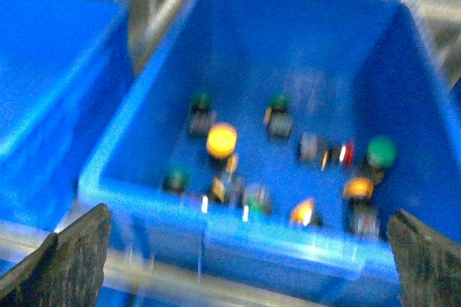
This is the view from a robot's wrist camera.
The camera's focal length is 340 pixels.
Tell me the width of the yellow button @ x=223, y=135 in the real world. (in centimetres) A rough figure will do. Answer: It measures about 4 centimetres.
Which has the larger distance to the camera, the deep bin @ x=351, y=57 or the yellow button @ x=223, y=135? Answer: That would be the deep bin.
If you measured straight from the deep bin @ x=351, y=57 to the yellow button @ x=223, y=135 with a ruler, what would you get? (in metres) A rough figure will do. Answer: I'd say 0.34 metres.
